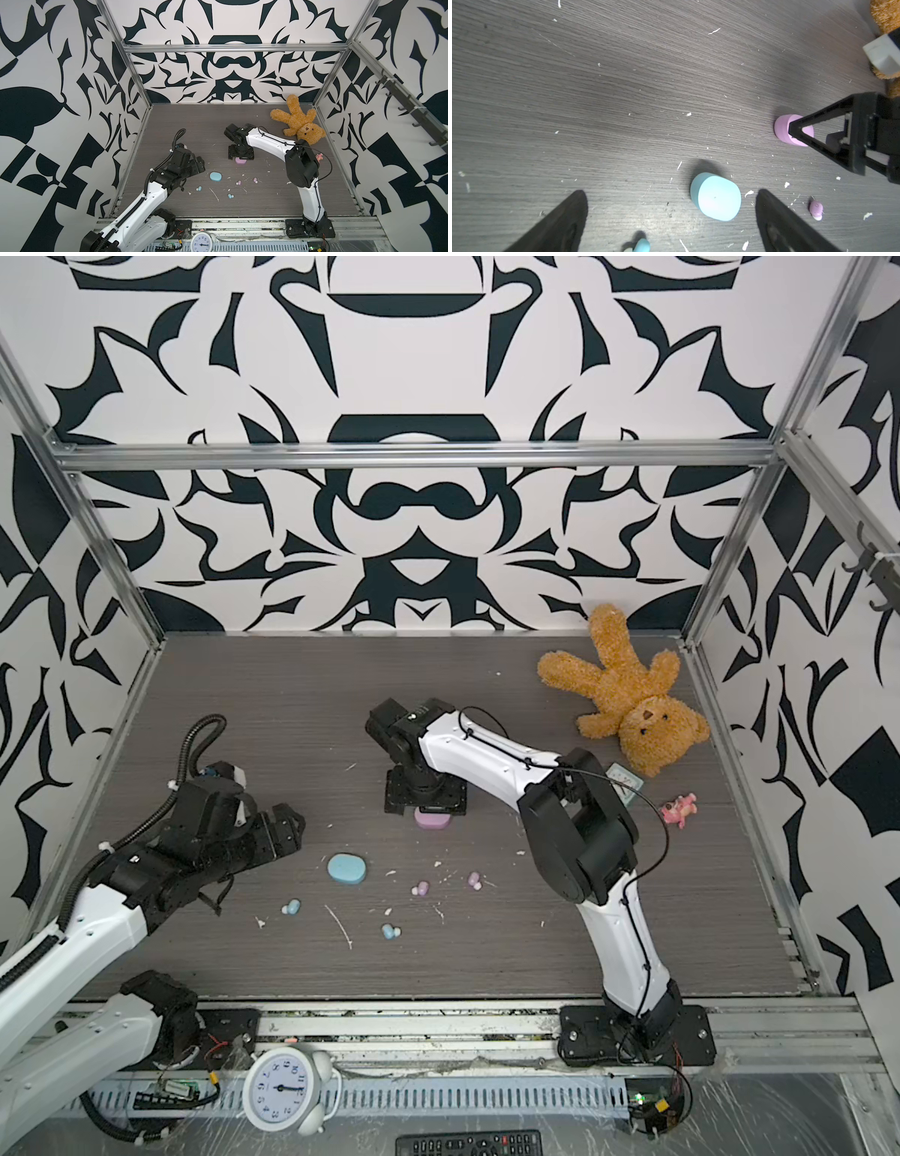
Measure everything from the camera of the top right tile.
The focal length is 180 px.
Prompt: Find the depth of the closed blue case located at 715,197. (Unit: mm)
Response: 187

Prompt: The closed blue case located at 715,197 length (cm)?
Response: 6.1

